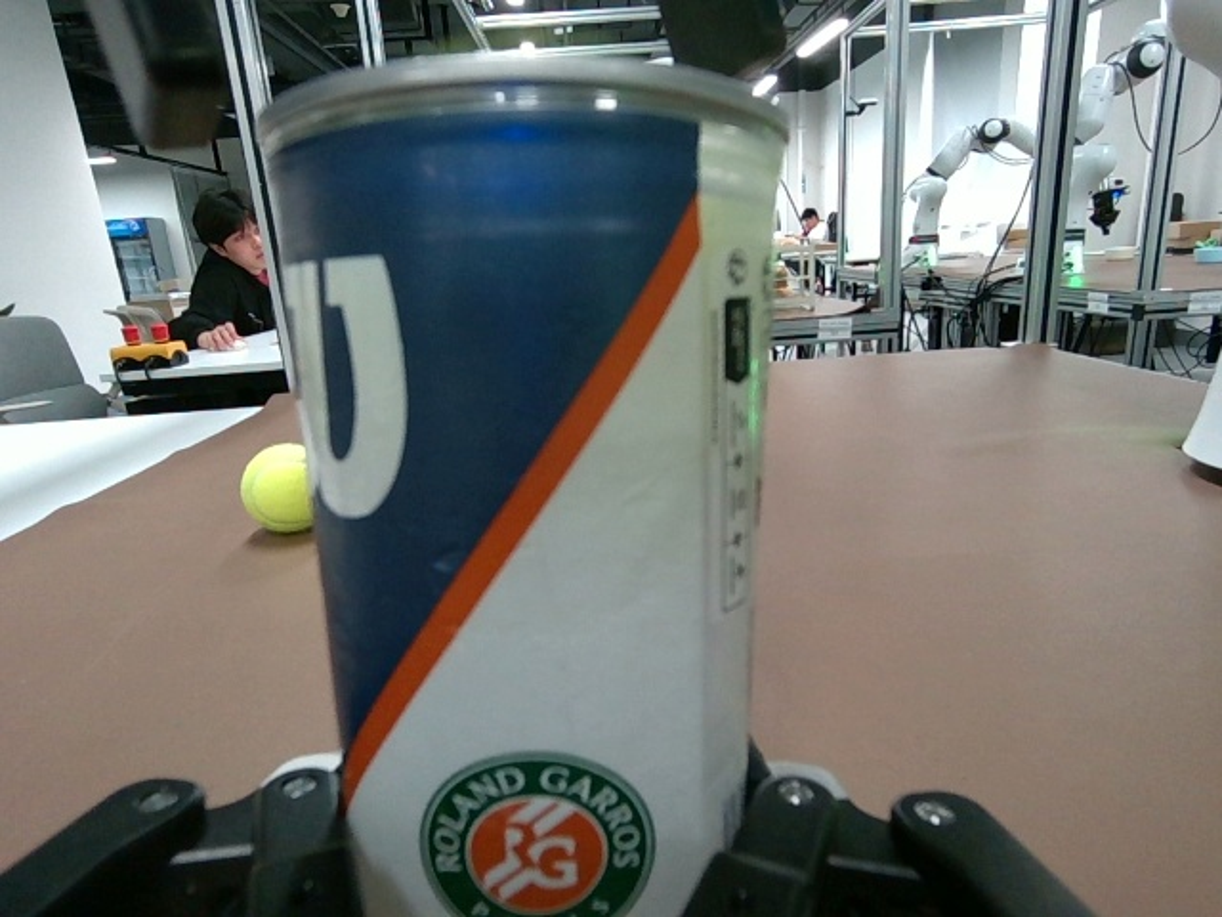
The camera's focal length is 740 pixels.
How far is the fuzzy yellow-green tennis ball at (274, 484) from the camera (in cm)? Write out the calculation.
True span ≈ 6.6 cm
Edge pixels: (271, 446), (279, 532)
Span in the image = sqrt((279 - 271)^2 + (532 - 446)^2) = 86 px
Distance = focal length * true span / span in the image = 740 * 6.6 / 86 = 56.8 cm
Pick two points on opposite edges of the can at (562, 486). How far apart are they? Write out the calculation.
True span ≈ 5.7 cm
Edge pixels: (314, 486), (757, 486)
Span in the image = 757 - 314 = 443 px
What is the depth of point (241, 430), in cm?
94.1
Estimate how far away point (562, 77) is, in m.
0.075
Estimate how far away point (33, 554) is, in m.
0.553
